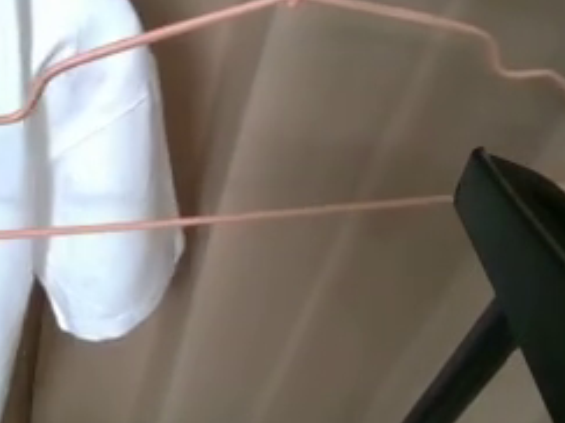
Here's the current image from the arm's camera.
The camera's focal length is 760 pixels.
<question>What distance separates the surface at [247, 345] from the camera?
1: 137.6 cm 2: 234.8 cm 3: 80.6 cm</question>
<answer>3</answer>
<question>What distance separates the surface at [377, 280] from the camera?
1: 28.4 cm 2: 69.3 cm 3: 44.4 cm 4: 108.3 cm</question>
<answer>2</answer>
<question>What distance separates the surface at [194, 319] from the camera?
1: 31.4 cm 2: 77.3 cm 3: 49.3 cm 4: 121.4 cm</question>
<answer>2</answer>
